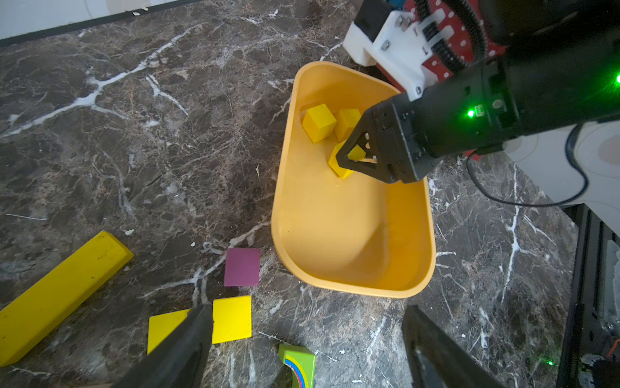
Operator: The yellow cube located at x=319, y=120 stays where it is. Does the yellow bar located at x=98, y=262 need to be moved left or right to reach it?
A: right
B: left
Robot: A
Operator: width of the yellow cube located at x=319, y=120 less than 0.07 meters?
A: Yes
B: No
Robot: A
Operator: Toward the yellow cube located at x=319, y=120, does the yellow bar need to move up or down in the image?
A: down
B: up
Robot: B
Operator: With the camera as the reference point, is the yellow cube located at x=319, y=120 closer or farther than the yellow bar?
A: farther
B: closer
Robot: A
